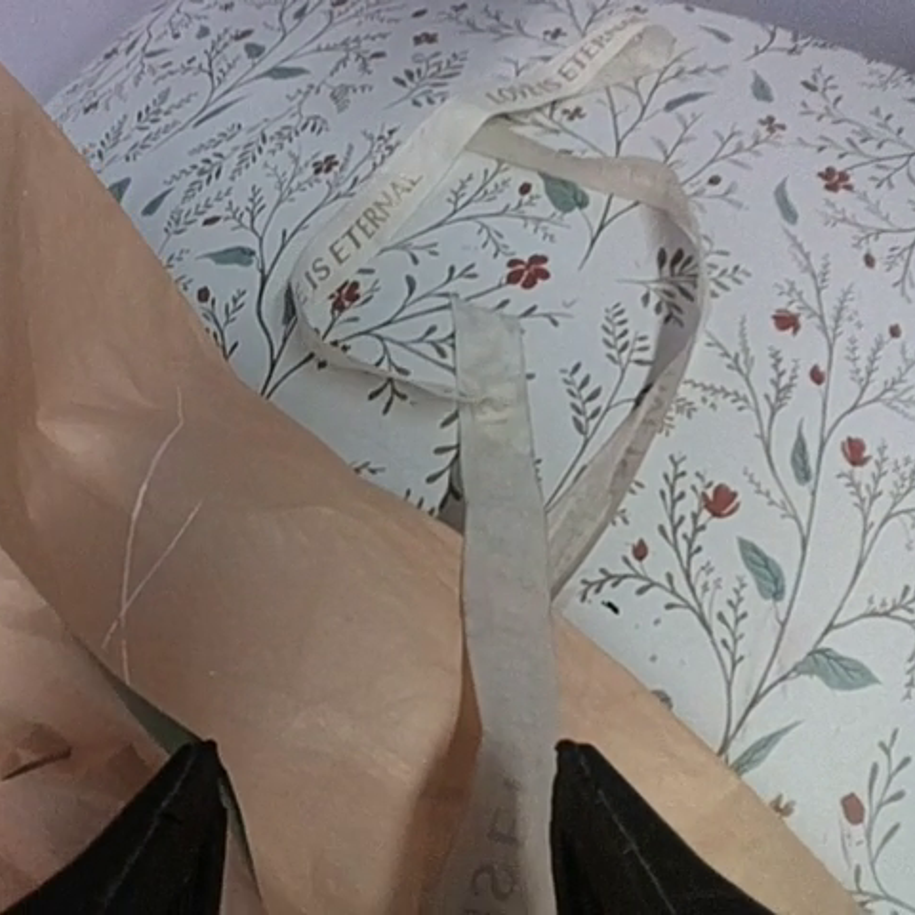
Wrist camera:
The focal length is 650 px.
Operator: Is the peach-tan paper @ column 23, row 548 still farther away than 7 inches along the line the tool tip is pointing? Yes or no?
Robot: No.
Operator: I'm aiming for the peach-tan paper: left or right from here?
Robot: Left.
